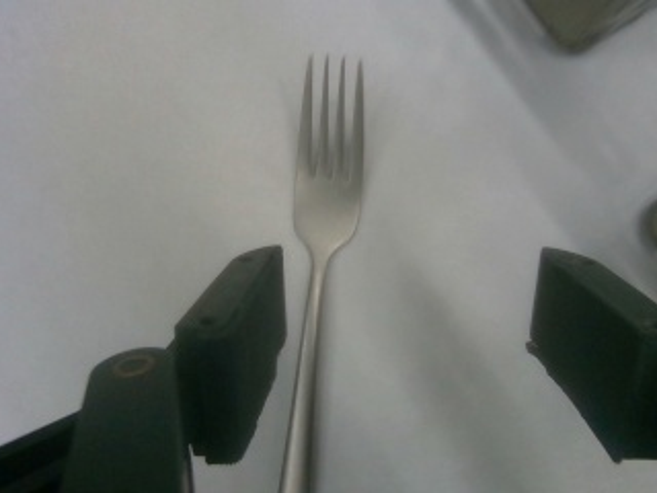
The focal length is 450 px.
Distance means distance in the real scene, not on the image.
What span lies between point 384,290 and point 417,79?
0.261ft

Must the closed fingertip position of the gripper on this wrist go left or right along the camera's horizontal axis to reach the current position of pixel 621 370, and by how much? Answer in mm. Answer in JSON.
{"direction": "right", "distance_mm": 28}

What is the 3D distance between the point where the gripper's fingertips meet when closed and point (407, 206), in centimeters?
5.3

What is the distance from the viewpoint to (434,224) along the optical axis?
6.17 inches

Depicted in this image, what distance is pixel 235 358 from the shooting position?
0.225 feet

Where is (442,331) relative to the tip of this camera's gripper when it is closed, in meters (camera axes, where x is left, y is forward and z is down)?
(-0.021, 0.041, 0.023)

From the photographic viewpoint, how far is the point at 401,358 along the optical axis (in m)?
0.152

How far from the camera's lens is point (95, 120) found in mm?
171

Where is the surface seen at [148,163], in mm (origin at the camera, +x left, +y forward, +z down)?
(64, 168, -30)

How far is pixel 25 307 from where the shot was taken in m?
0.164

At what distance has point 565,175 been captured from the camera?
15.5 centimetres

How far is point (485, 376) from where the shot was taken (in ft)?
0.488

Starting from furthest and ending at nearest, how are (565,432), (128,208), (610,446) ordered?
(128,208) > (565,432) > (610,446)

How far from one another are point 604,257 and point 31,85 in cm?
21.9

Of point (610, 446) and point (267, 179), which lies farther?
point (267, 179)

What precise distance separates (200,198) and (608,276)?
0.433ft

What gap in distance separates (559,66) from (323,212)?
10.5 cm

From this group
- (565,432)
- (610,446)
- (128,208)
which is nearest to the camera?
(610,446)

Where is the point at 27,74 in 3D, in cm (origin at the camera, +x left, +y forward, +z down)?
(11.1, 17.6, -6.4)

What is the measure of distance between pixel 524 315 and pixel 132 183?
147mm

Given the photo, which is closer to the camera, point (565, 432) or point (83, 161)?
point (565, 432)

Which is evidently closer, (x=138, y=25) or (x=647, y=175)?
(x=647, y=175)

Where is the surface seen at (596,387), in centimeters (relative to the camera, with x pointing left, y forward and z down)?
(-4.7, 7.3, 2.5)

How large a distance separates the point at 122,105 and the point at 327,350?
4.60 inches

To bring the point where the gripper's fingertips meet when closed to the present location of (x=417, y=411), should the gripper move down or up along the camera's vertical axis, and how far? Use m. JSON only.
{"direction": "down", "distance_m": 0.050}

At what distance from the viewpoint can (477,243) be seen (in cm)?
15.5

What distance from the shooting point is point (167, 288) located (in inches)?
6.35
